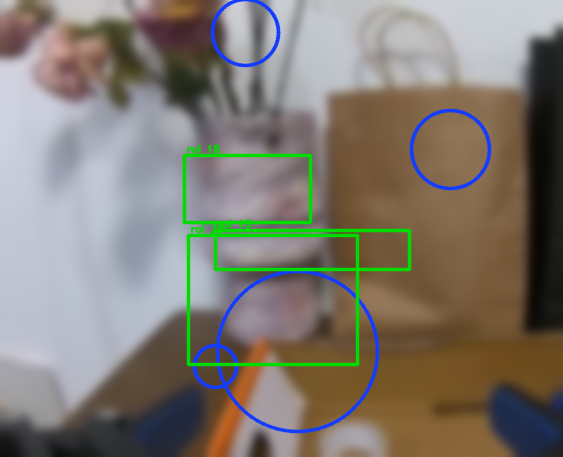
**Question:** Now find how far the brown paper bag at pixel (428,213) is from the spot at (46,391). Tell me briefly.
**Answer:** roughly 76.9 centimetres

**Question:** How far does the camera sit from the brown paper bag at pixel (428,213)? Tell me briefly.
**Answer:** The depth is 41.7 centimetres.

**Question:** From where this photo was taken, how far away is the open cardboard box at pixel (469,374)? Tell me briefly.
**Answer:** Approximately 30.9 centimetres.

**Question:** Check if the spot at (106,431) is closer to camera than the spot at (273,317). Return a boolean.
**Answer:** True

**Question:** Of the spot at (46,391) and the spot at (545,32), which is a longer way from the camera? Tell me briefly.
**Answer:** It's the spot at (46,391).

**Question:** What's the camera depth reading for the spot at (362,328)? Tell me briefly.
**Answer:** The camera is 45.4 centimetres from the spot at (362,328).

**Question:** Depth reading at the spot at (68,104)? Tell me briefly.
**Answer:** Maybe 58.7 centimetres.

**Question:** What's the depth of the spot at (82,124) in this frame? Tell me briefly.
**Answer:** The camera is 58.7 centimetres from the spot at (82,124).

